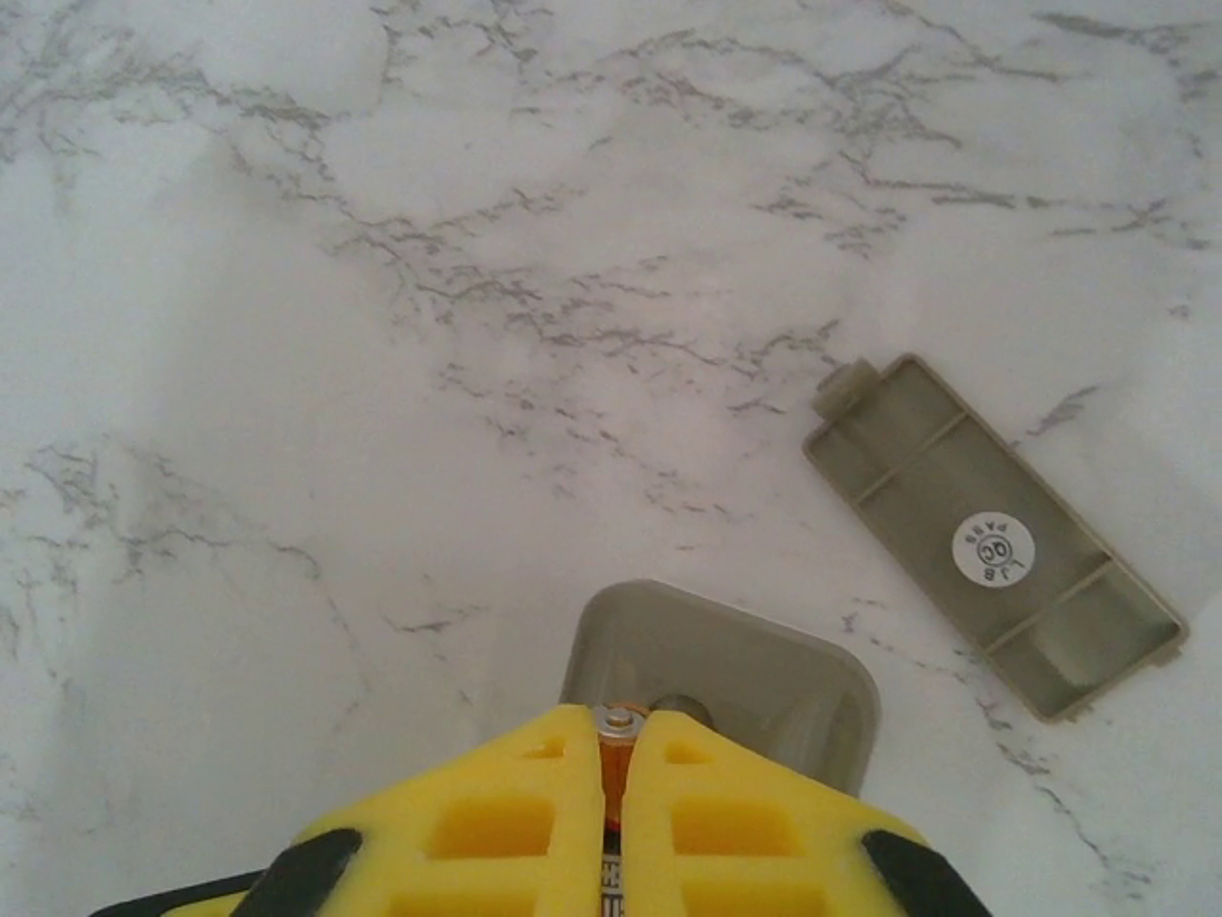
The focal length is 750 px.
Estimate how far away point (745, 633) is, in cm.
12.9
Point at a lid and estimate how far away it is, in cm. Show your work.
Location: (1020, 574)
Edges: (828, 378), (1121, 679)
Size in pixels = √((1121 − 828)² + (679 − 378)²) = 420 px
Physical size ≈ 6.0 cm
Distance from the camera = focal length × physical size / size in pixels = 750 × 6.0 / 420 = 10.7 cm
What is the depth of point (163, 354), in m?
0.210
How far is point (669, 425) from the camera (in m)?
0.140
